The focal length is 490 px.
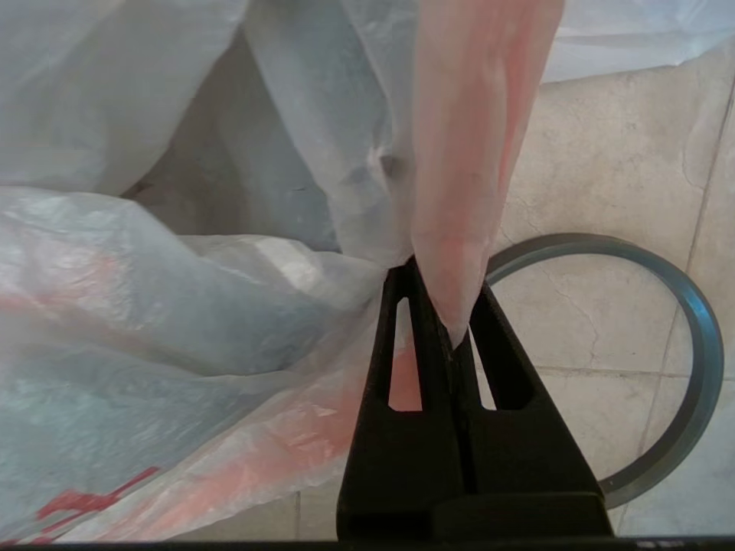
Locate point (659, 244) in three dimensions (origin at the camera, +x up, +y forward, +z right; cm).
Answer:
(2.4, 36.9, 22.6)

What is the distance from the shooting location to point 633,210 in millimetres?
361

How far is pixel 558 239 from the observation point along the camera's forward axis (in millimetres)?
365

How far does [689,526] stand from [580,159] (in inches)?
15.11

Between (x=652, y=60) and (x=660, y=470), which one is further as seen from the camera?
(x=660, y=470)

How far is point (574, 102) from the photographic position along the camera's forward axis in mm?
338

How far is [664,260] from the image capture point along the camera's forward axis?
1.202 ft

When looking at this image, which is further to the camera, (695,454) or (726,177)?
(695,454)

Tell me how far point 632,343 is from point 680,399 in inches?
2.91

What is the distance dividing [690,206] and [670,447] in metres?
0.209

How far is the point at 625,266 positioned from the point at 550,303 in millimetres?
64

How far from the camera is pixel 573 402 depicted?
41.2 centimetres

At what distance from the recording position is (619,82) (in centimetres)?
33.4

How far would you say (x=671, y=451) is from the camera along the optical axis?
0.411m

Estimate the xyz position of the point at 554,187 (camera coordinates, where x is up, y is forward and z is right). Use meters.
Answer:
(0.065, 0.356, 0.138)

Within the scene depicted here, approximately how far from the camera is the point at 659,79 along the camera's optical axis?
333mm

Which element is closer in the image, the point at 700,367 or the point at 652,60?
the point at 652,60

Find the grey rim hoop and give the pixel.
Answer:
[698,328]
